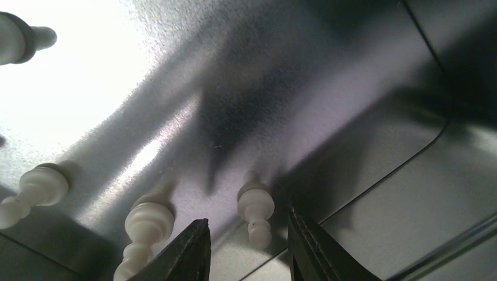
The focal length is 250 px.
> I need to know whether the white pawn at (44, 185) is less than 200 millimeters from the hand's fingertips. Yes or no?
yes
